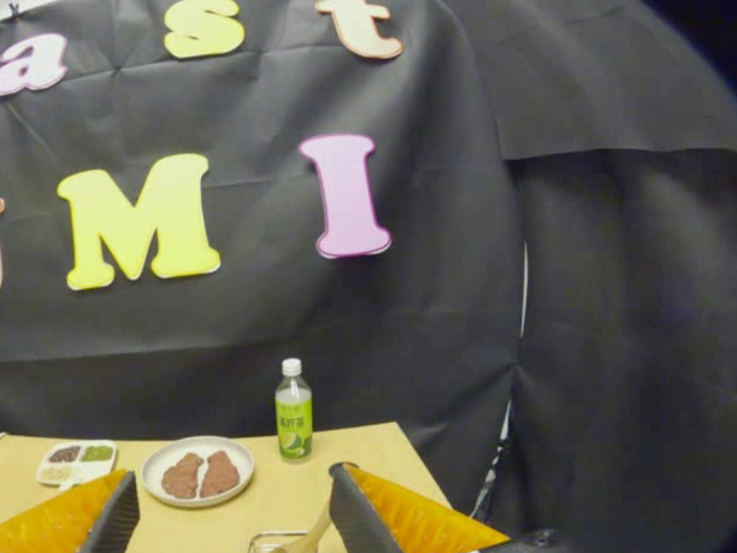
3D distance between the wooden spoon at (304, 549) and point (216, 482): 28 cm.
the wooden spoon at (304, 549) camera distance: 30 cm.
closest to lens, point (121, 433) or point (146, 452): Point (146, 452).
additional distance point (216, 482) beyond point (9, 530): 46 cm.
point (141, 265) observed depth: 72 cm.
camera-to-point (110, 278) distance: 70 cm.
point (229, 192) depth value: 78 cm.
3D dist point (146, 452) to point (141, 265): 46 cm.
